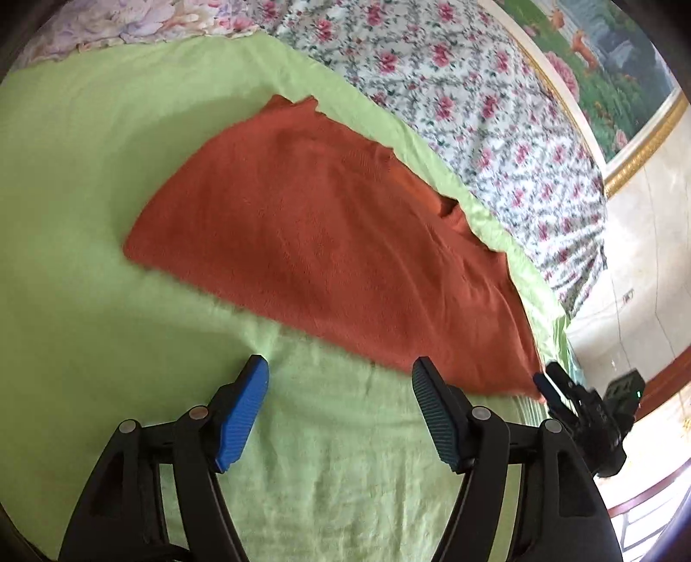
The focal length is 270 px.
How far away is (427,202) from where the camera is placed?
0.36 m

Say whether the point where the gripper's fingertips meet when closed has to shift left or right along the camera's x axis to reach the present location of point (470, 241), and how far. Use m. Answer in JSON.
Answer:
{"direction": "right", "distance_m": 0.215}

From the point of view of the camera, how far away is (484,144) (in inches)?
17.24

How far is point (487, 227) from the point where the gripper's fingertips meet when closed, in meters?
0.53

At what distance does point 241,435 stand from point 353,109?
455 mm

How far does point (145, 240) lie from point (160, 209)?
2.2 centimetres

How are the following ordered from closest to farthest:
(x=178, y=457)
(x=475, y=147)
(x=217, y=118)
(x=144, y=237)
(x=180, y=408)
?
1. (x=178, y=457)
2. (x=180, y=408)
3. (x=144, y=237)
4. (x=217, y=118)
5. (x=475, y=147)

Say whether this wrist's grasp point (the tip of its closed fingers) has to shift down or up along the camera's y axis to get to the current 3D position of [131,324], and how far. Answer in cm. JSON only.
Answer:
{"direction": "up", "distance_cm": 2.2}

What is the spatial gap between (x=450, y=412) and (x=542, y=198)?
0.71 meters

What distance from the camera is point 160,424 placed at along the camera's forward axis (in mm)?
67

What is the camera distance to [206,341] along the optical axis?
0.10 m

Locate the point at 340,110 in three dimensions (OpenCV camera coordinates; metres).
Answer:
(0.000, -0.277, 0.343)

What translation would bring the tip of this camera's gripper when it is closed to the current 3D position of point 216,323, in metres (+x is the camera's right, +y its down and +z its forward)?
(-0.054, -0.021, -0.024)

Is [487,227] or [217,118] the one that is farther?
[487,227]

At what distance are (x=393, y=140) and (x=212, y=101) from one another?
0.31 metres

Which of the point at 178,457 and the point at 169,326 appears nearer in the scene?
the point at 178,457

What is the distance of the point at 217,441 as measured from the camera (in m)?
0.06

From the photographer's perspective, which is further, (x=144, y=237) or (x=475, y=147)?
(x=475, y=147)

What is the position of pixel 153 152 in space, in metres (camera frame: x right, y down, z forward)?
(-0.122, -0.090, 0.125)

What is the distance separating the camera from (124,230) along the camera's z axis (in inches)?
3.70

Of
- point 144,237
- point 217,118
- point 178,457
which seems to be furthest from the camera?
point 217,118

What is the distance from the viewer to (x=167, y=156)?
132 mm

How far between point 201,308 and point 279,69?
0.40 meters

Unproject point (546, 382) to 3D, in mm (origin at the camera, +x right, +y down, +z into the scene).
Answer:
(265, 117, 250)

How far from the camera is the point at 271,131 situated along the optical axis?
19.6 centimetres

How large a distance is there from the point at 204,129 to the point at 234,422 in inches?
8.36

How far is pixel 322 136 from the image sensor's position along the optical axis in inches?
9.66
